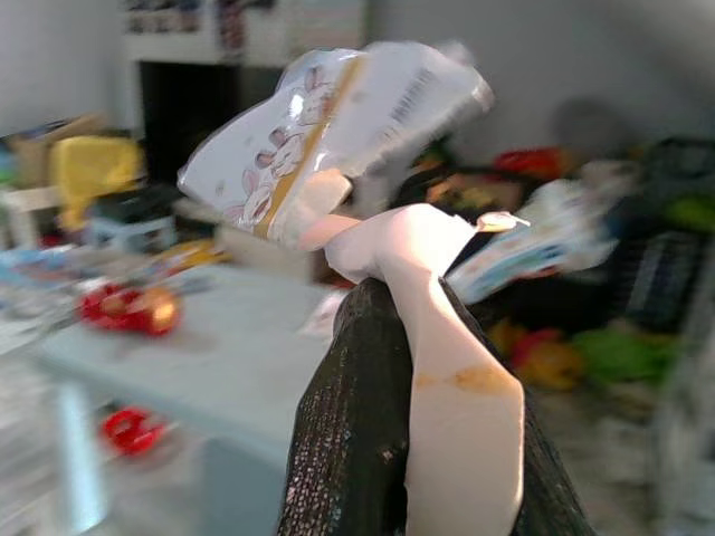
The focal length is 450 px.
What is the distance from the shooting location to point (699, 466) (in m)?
0.957

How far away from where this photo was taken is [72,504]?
0.936m

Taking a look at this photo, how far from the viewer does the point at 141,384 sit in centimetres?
76.1

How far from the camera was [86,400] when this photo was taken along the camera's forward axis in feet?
2.906

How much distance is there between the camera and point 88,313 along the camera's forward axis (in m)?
0.863

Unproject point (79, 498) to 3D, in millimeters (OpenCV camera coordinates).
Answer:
(-569, 486, 935)

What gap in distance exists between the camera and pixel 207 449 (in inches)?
16.58

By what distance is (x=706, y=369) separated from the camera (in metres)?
1.029

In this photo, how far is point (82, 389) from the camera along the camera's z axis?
34.48 inches

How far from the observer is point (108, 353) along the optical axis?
82.1 cm

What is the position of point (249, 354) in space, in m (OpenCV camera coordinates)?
(-0.196, 0.169, 0.839)
